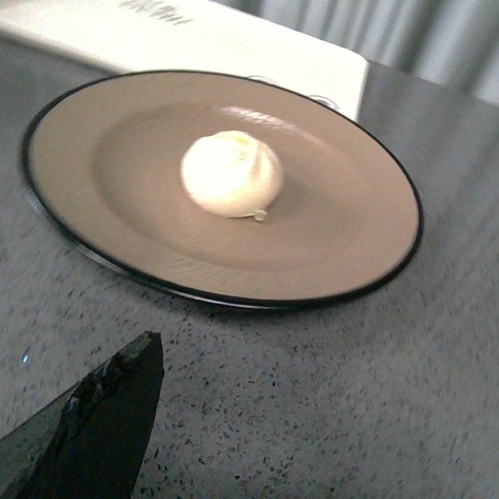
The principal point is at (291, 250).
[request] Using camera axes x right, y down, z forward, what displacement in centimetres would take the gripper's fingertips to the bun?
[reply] (-4.0, -6.3, 12.4)
